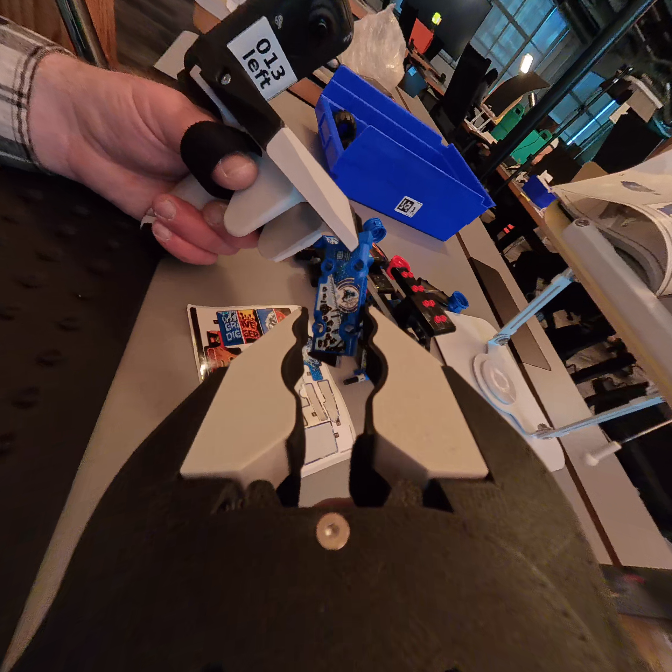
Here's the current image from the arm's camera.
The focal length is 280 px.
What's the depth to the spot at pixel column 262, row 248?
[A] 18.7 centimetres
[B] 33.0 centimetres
[A] 18.7 centimetres
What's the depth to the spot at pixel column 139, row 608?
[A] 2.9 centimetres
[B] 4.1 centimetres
[B] 4.1 centimetres
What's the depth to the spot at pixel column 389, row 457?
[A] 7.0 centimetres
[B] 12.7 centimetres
[A] 7.0 centimetres
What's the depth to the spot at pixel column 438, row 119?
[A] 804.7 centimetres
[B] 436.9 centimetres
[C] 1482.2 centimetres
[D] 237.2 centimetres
[D] 237.2 centimetres
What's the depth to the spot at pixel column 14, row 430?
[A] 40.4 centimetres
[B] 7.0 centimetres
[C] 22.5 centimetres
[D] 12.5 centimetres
[D] 12.5 centimetres
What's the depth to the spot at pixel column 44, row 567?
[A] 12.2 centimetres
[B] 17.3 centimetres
[A] 12.2 centimetres
